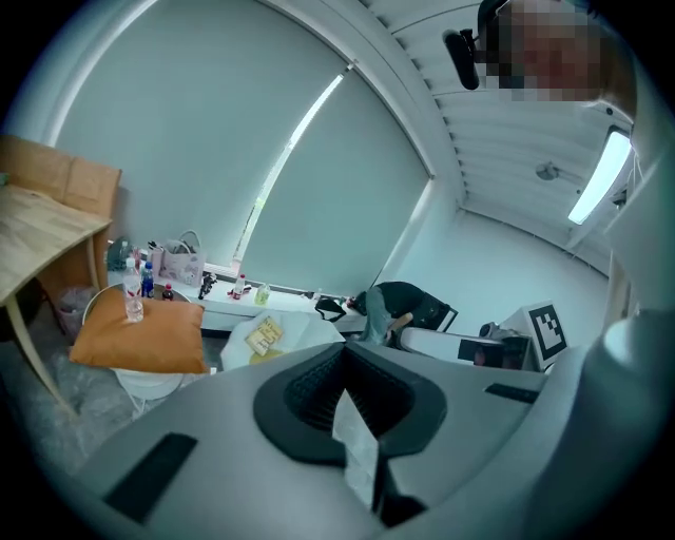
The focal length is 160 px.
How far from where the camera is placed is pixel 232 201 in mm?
953

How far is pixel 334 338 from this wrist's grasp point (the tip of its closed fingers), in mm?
1120

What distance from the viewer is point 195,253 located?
2.834ft

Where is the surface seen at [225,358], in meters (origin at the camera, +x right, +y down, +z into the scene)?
(-0.699, 0.565, 0.768)

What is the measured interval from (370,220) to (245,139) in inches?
53.35

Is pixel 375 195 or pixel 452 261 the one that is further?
pixel 452 261

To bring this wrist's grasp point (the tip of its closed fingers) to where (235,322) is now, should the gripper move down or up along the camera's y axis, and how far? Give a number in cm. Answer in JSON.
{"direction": "down", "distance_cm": 39.3}

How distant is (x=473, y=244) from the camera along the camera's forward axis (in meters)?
2.241

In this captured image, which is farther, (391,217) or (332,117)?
(391,217)

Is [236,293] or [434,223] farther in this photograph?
[434,223]

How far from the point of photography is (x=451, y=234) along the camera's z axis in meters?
2.507

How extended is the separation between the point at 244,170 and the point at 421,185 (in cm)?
211.5

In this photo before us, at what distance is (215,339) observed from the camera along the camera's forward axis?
103.1 cm

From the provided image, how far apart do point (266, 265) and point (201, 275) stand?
0.504 meters

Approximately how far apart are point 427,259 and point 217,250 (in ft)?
9.218

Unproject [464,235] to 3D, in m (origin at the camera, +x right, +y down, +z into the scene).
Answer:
(2.197, -0.531, 2.357)

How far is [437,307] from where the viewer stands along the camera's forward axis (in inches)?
76.80

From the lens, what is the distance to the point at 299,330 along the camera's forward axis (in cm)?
117.0

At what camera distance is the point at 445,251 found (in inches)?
99.18

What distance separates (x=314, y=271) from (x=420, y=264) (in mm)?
1728

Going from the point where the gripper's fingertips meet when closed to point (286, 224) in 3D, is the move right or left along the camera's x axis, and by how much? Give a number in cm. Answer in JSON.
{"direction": "left", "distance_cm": 42.5}

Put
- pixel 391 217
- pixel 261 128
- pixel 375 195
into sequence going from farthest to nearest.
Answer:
pixel 391 217
pixel 375 195
pixel 261 128

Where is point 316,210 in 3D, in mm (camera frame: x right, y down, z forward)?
(-190, -465, 1283)

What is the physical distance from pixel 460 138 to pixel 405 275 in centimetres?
196.4

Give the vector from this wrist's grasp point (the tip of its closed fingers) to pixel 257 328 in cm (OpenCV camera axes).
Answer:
(-57.2, 38.0, 87.6)

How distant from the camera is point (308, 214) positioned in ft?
4.130

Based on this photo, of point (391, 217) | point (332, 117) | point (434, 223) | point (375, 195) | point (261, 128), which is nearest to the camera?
point (261, 128)
